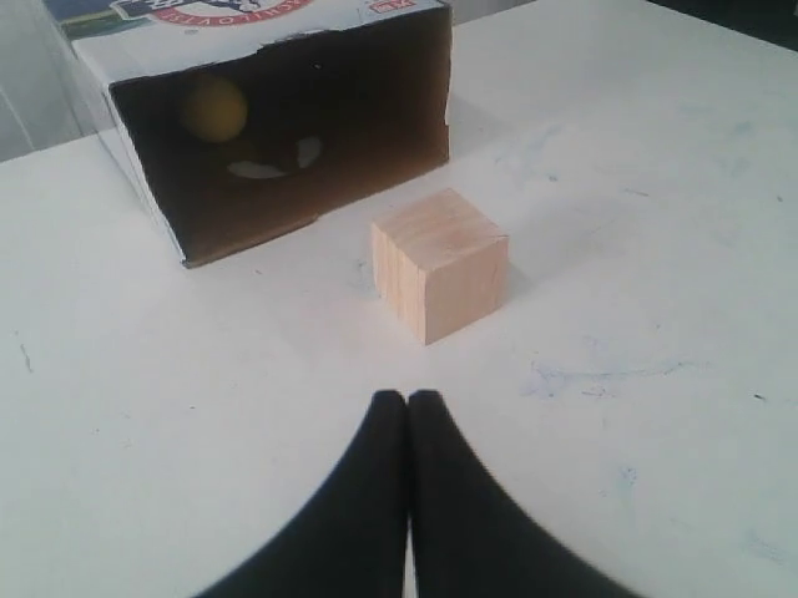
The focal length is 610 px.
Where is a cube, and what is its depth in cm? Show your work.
Position in the image: (442, 256)
Endpoints: (413, 204), (472, 322)
Span in the image = sqrt((472 - 413)**2 + (322 - 204)**2) = 132 px
Actual span ~ 8.2 cm
Depth = focal length * actual span / span in the image = 610 * 8.2 / 132 = 37.9 cm
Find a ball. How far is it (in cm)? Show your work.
Position in the image: (215, 109)
Endpoints: (186, 95), (245, 125)
Span in the image = sqrt((245 - 186)**2 + (125 - 95)**2) = 66 px
Actual span ~ 4.4 cm
Depth = focal length * actual span / span in the image = 610 * 4.4 / 66 = 40.7 cm
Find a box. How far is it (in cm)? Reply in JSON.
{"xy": [342, 80], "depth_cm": 43.7}
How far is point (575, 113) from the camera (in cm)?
59.4
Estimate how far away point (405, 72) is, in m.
0.461
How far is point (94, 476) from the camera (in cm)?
31.4
